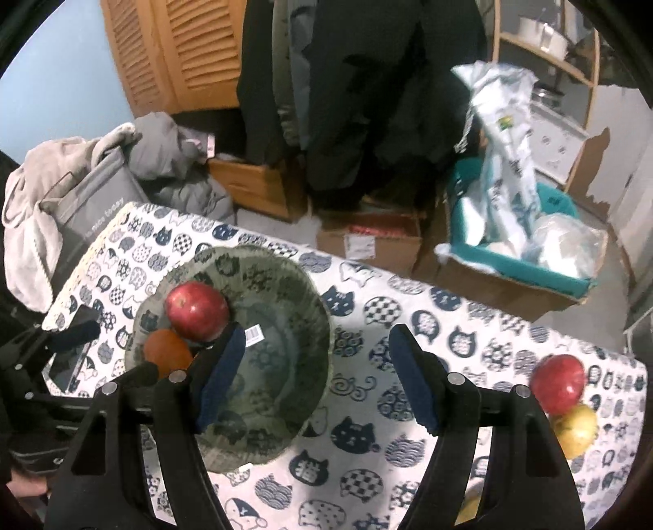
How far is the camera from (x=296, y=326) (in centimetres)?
27.3

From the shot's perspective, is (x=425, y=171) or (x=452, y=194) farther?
(x=425, y=171)

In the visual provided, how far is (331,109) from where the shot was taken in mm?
358

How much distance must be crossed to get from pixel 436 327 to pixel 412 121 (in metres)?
0.39

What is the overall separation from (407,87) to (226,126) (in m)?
0.69

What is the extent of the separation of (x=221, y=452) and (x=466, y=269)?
436 millimetres

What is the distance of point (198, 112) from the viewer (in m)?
0.73

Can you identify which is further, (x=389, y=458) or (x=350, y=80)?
(x=350, y=80)

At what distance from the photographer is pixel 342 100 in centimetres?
34.1

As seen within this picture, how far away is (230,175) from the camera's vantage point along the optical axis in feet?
2.65

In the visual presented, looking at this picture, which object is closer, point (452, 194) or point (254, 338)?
point (254, 338)

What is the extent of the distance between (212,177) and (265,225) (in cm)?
27.4

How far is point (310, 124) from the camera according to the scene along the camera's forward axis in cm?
40.5

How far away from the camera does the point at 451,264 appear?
387mm

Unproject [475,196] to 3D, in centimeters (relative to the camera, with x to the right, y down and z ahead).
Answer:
(32.2, -13.6, 42.2)

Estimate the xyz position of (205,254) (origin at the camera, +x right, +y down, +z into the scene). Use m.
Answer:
(-0.154, -0.013, 0.331)

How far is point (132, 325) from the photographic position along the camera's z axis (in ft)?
0.97

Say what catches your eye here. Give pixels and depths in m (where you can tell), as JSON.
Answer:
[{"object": "counter", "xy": [449, 334], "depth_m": 0.238}, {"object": "yellow fruit", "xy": [578, 430]}, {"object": "phone", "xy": [69, 363]}]
